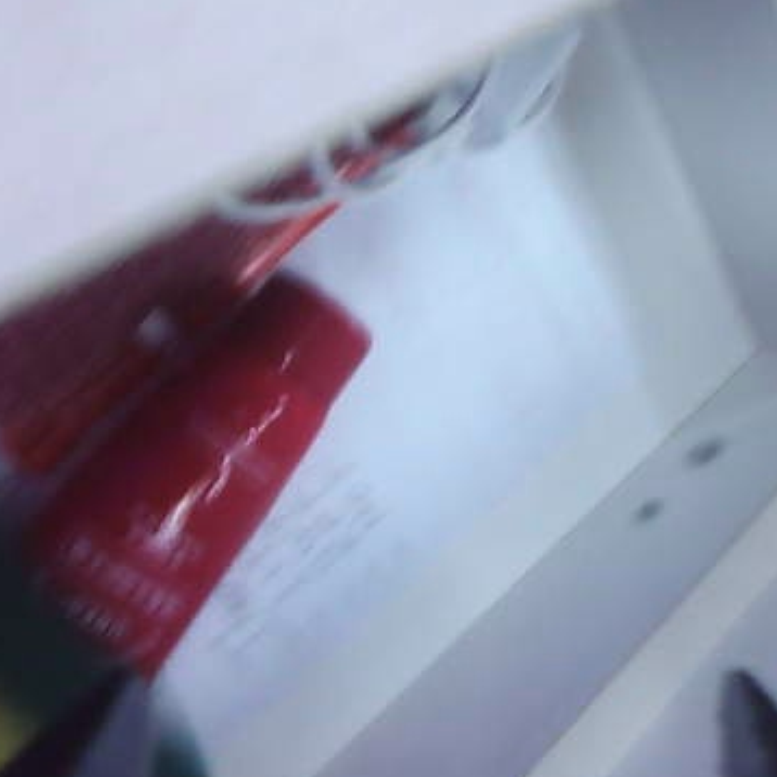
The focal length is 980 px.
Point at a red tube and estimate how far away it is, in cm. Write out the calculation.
Location: (192, 474)
Edge pixels: (76, 621), (307, 285)
Apparent size = √((307 − 76)² + (621 − 285)²) = 408 px
Actual size ≈ 9.0 cm
Depth = focal length × actual size ÷ apparent size = 980 × 9.0 ÷ 408 = 21.6 cm
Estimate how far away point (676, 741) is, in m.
0.247
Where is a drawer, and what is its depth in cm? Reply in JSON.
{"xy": [725, 482], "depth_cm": 31.7}
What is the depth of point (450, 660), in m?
0.289
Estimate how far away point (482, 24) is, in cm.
10.6
